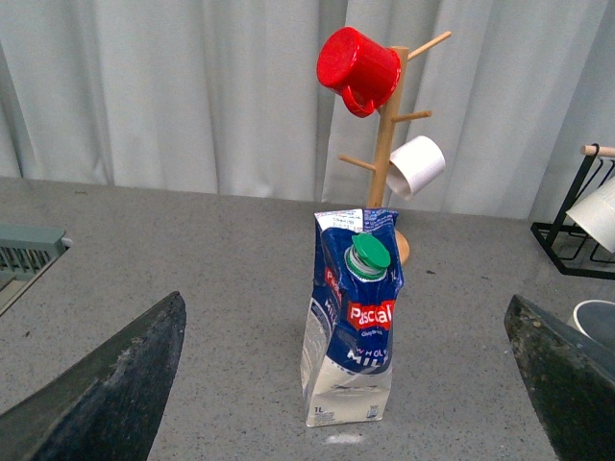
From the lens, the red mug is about 40.4 centimeters away.
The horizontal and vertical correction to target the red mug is 4.8 centimeters right and 1.8 centimeters up.
